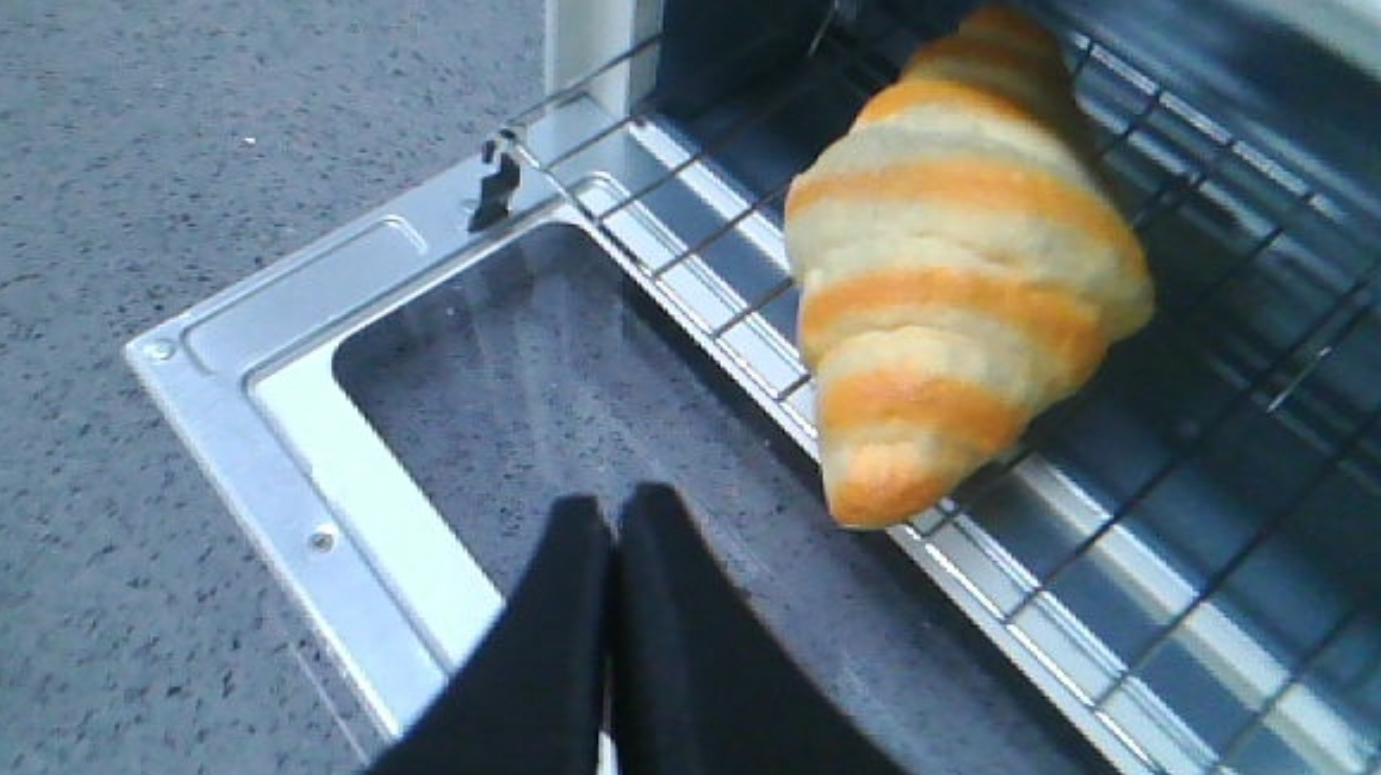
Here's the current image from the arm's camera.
200 millimetres wide hole, the bread pass or not
Reply YES or NO. YES
Depth reading at the bread? Answer in mm. About 244 millimetres.
